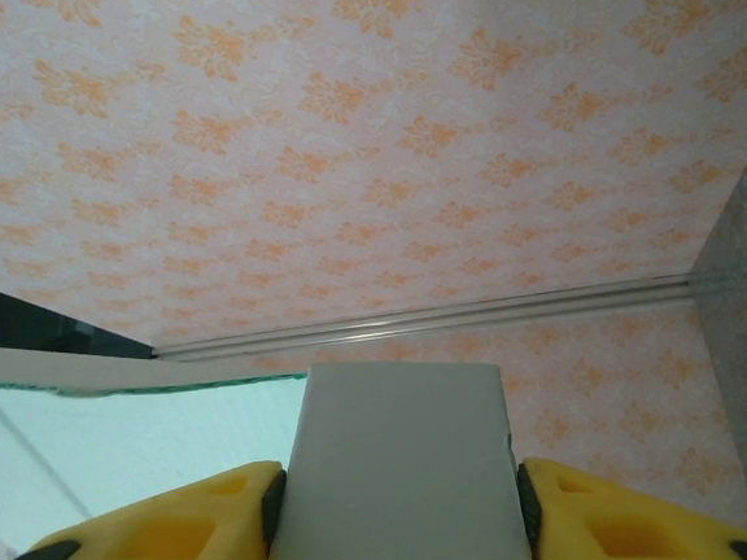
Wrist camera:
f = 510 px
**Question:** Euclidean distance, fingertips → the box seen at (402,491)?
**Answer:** 9 millimetres

